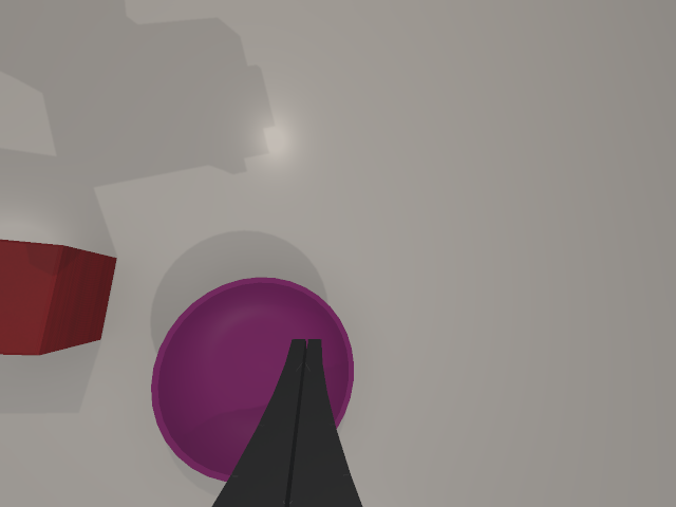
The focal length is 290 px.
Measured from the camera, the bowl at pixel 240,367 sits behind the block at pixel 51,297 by 4.8 cm.
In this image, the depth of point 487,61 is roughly 24.5 cm.
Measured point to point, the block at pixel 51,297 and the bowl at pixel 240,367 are 9.1 cm apart.
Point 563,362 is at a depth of 21.9 cm.
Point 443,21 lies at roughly 24.1 cm from the camera.
